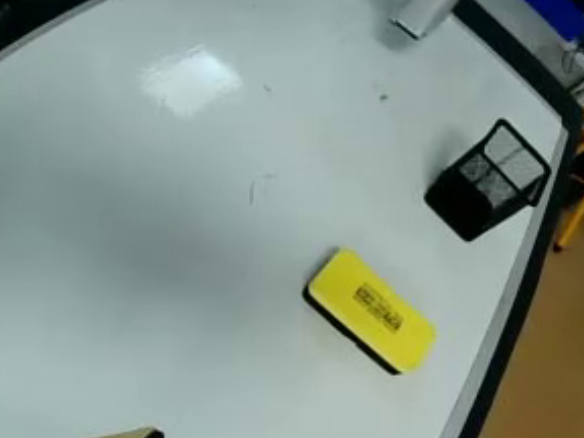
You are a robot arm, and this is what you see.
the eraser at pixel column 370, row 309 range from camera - 32.7 cm
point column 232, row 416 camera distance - 28.3 cm
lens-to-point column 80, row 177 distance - 33.0 cm
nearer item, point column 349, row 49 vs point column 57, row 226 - Point column 57, row 226
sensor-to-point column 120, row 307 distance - 29.6 cm
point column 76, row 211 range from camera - 31.6 cm
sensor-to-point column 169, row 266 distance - 32.2 cm
